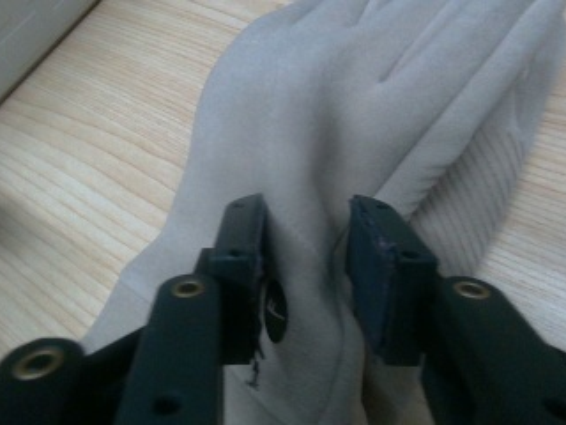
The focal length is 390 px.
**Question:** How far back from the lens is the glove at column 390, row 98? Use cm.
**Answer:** The depth is 12.2 centimeters.

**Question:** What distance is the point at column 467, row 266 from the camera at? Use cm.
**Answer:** 10.2 centimeters or so.

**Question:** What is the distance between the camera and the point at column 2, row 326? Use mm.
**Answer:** I'd estimate 137 millimeters.

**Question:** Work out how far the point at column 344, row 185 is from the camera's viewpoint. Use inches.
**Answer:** Depth: 4.5 inches.

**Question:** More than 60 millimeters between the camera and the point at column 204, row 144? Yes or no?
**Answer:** yes

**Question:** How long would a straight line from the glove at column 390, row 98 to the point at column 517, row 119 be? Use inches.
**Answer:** It comes to 1.5 inches.

